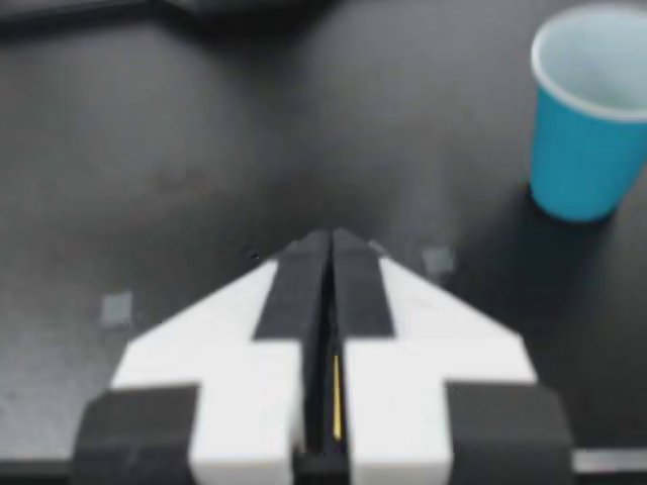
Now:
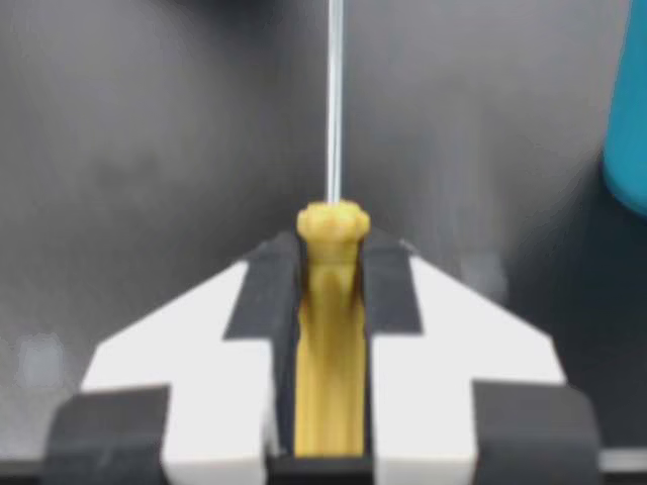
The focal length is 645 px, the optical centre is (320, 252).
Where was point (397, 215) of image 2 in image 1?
[381, 218]
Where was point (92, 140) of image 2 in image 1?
[154, 159]
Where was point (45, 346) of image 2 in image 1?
[124, 306]
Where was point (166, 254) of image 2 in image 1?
[211, 243]
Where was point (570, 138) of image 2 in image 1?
[508, 166]
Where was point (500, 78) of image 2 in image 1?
[460, 120]
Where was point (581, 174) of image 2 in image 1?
[515, 191]
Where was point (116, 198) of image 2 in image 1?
[173, 202]
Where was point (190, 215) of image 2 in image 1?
[229, 215]
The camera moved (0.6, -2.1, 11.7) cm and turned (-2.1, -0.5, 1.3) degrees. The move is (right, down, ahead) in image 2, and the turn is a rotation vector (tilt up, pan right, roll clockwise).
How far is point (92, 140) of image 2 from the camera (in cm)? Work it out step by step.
In image 1: (154, 159)
Lens distortion: small
Without the rotation = (154, 159) rotated by (2.1, 0.5, -1.3) degrees = (157, 139)
Parallax in x = 157 − 92 = 65 px
Pixels from centre = 157 − 320 = -163 px
Depth = (focal length × move right − pixels from centre × move ahead) ÷ parallax = (645 × 0.6 − (-163) × 11.7) ÷ 65 = (387 − (-1907.1)) ÷ 65 = 2294.1 ÷ 65 = 35.3 cm
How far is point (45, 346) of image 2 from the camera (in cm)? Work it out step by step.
In image 1: (124, 306)
Lens distortion: small
Without the rotation = (124, 306) rotated by (2.1, 0.5, -1.3) degrees = (132, 286)
Parallax in x = 132 − 45 = 87 px
Pixels from centre = 132 − 320 = -188 px
Depth = (focal length × move right − pixels from centre × move ahead) ÷ parallax = (645 × 0.6 − (-188) × 11.7) ÷ 87 = (387 − (-2199.6)) ÷ 87 = 2586.6 ÷ 87 = 29.7 cm
